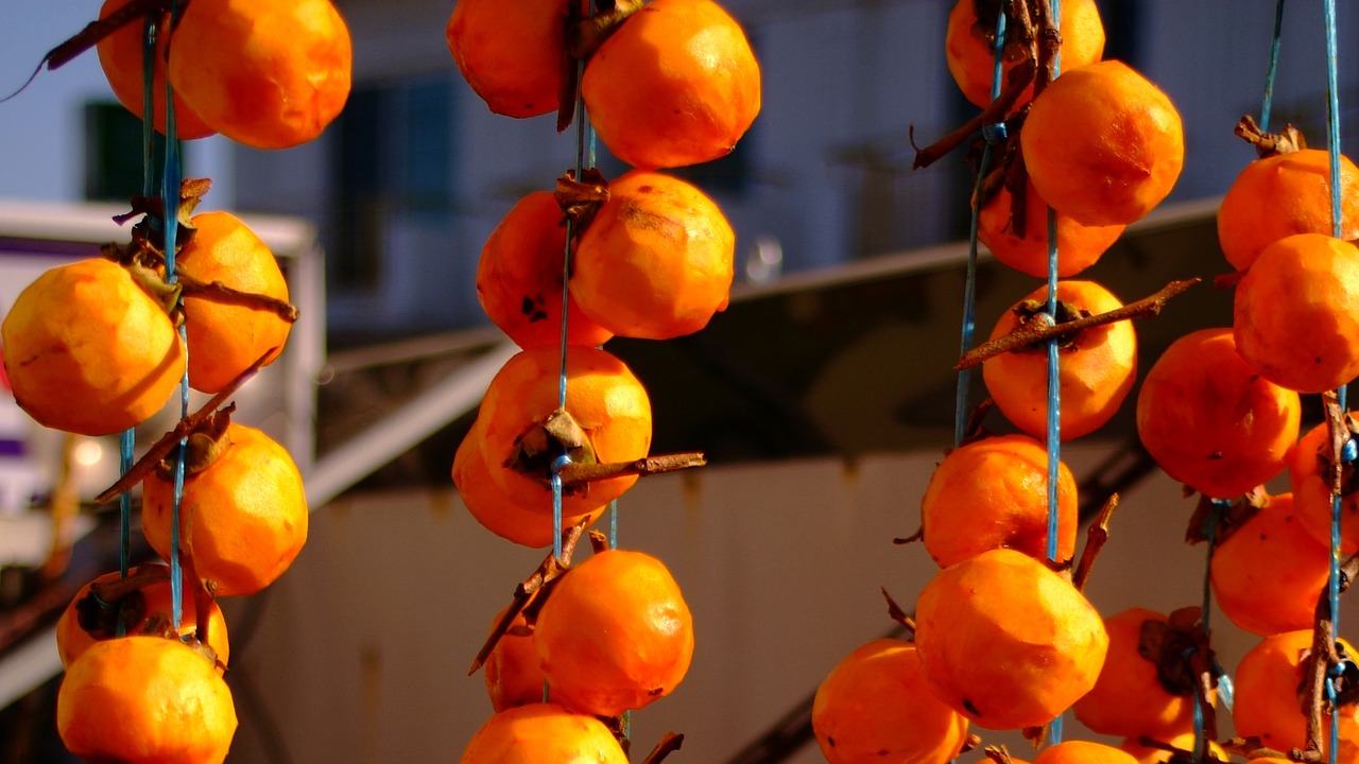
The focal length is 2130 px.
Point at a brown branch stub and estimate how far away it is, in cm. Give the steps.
Pixel: (1073, 325)
Opposite edges: (955, 368), (1199, 279)
Apparent size = √((1199 − 955)² + (368 − 279)²) = 260 px
Real size ≈ 9.7 cm
Distance = focal length × real size ÷ apparent size = 2130 × 9.7 ÷ 260 = 79.5 cm
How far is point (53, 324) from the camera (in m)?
0.744
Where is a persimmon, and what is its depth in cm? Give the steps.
Pixel: (1008, 641)
Opposite edges: (916, 601), (1097, 677)
Apparent size = √((1097 − 916)² + (677 − 601)²) = 196 px
Real size ≈ 6.8 cm
Distance = focal length × real size ÷ apparent size = 2130 × 6.8 ÷ 196 = 73.9 cm
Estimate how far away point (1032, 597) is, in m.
0.744
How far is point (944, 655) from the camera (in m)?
0.750
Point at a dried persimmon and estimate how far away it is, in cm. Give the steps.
Pixel: (615, 634)
Opposite edges: (573, 709), (654, 557)
Apparent size = √((654 − 573)² + (709 − 557)²) = 172 px
Real size ≈ 6.1 cm
Distance = focal length × real size ÷ apparent size = 2130 × 6.1 ÷ 172 = 75.5 cm
